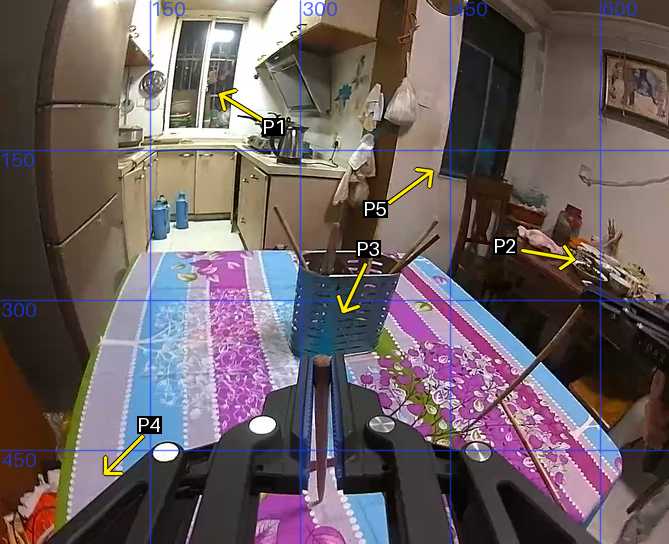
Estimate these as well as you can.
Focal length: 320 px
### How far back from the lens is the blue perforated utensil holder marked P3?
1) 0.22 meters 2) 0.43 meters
2

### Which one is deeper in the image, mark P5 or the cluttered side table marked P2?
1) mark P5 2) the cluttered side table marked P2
1

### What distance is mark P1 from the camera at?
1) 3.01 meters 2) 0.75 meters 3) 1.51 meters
1

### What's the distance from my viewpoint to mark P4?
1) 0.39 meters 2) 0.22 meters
2

